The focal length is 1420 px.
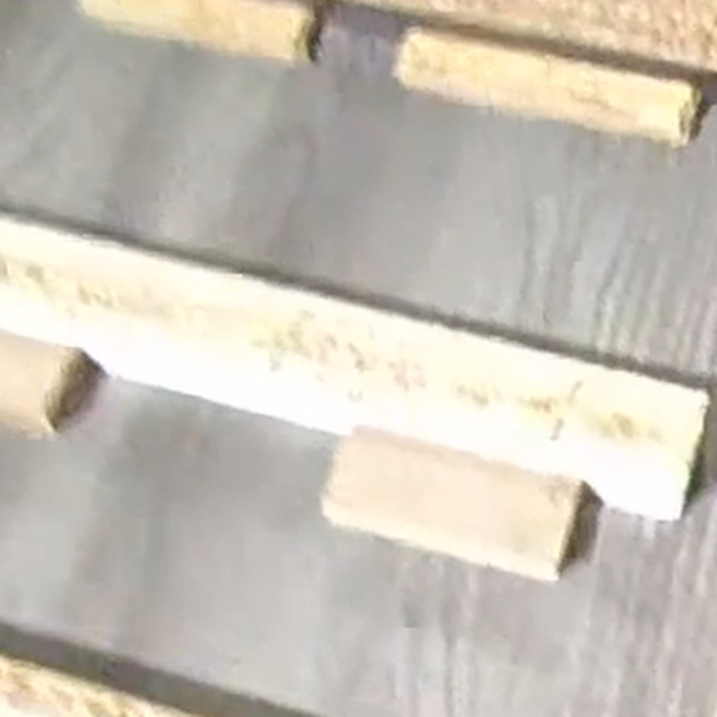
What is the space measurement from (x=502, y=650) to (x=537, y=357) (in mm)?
97

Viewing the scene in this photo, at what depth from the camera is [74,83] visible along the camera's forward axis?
1.874ft

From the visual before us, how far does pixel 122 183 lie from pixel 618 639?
0.826ft

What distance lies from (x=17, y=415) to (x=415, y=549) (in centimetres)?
14.6

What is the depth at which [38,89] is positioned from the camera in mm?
577

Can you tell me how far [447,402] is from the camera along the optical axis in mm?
473

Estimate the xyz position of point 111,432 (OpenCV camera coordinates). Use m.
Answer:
(-0.085, 0.026, 0.495)

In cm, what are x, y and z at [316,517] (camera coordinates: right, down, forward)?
(-1.4, 5.4, 48.1)

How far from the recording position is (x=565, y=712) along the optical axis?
44.3 cm

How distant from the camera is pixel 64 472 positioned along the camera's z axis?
48.9cm

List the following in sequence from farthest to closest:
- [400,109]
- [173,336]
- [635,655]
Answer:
[400,109] → [173,336] → [635,655]

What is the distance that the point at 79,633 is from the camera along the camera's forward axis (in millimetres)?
465

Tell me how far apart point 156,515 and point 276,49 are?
19.6 centimetres

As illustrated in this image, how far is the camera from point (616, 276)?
0.516 metres

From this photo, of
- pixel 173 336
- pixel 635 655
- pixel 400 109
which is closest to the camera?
pixel 635 655

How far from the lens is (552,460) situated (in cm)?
46.7

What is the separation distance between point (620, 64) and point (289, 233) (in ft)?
0.457

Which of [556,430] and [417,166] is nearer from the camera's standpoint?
[556,430]

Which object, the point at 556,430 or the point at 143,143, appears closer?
the point at 556,430

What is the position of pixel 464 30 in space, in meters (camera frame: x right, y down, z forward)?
(0.040, -0.124, 0.544)

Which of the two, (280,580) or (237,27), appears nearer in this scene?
(280,580)

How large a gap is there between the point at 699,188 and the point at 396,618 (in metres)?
0.199

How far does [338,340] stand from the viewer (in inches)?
19.00
